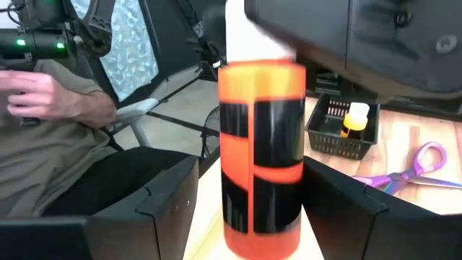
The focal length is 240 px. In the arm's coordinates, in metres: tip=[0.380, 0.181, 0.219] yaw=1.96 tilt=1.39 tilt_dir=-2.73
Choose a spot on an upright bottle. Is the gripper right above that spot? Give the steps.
Upright bottle: at (261, 154)
Where the gripper would land: (253, 168)
Gap right in the image ≈ 0.003 m
Gap up in the image ≈ -0.022 m (as if seen from straight overhead; perspective puts the point's pixel above the landing spot)
Image right, in the arm's axes = (cos(yaw), sin(yaw)) = (cos(1.96), sin(1.96)) = (-0.379, 0.925)
Image up, in the arm's axes = (-sin(yaw), cos(yaw)) = (-0.925, -0.379)
Move = gap right × image right + gap up × image up = 0.003 × (-0.379, 0.925) + (-0.022) × (-0.925, -0.379) = (0.019, 0.011) m
New position = tip + move = (0.380, 0.181) + (0.019, 0.011) = (0.399, 0.192) m
Distance to move = √(0.019² + 0.011²) = 0.022 m
Lined up (within 0.02 m)? 0.022 ≥ 0.02, so no
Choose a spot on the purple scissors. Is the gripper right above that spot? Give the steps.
Purple scissors: at (410, 172)
Where the gripper would land: (253, 168)
Gap right in the image ≈ 0.244 m
Gap up in the image ≈ 0.194 m
Image right, in the arm's axes = (cos(yaw), sin(yaw)) = (cos(1.96), sin(1.96)) = (-0.379, 0.925)
Image up, in the arm's axes = (-sin(yaw), cos(yaw)) = (-0.925, -0.379)
Move = gap right × image right + gap up × image up = 0.244 × (-0.379, 0.925) + 0.194 × (-0.925, -0.379) = (-0.272, 0.152) m
New position = tip + move = (0.380, 0.181) + (-0.272, 0.152) = (0.108, 0.333) m
Distance to move = √((-0.272)² + 0.152²) = 0.312 m
Lined up (within 0.02 m)? 0.312 ≥ 0.02, so no
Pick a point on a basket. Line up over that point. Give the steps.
Basket: at (334, 144)
Where the gripper would land: (253, 168)
Gap right in the image ≈ 0.143 m
Gap up in the image ≈ 0.248 m
Image right, in the arm's axes = (cos(yaw), sin(yaw)) = (cos(1.96), sin(1.96)) = (-0.379, 0.925)
Image up, in the arm's axes = (-sin(yaw), cos(yaw)) = (-0.925, -0.379)
Move = gap right × image right + gap up × image up = 0.143 × (-0.379, 0.925) + 0.248 × (-0.925, -0.379) = (-0.284, 0.038) m
New position = tip + move = (0.380, 0.181) + (-0.284, 0.038) = (0.096, 0.219) m
Distance to move = √((-0.284)² + 0.038²) = 0.287 m
Already lined up (within 0.02 m)? 0.287 ≥ 0.02, so no
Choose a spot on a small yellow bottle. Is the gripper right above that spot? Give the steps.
Small yellow bottle: at (354, 119)
Where the gripper would land: (253, 168)
Gap right in the image ≈ 0.170 m
Gap up in the image ≈ 0.245 m
Image right, in the arm's axes = (cos(yaw), sin(yaw)) = (cos(1.96), sin(1.96)) = (-0.379, 0.925)
Image up, in the arm's axes = (-sin(yaw), cos(yaw)) = (-0.925, -0.379)
Move = gap right × image right + gap up × image up = 0.170 × (-0.379, 0.925) + 0.245 × (-0.925, -0.379) = (-0.291, 0.064) m
New position = tip + move = (0.380, 0.181) + (-0.291, 0.064) = (0.089, 0.245) m
Distance to move = √((-0.291)² + 0.064²) = 0.298 m
Lined up (within 0.02 m)? 0.298 ≥ 0.02, so no
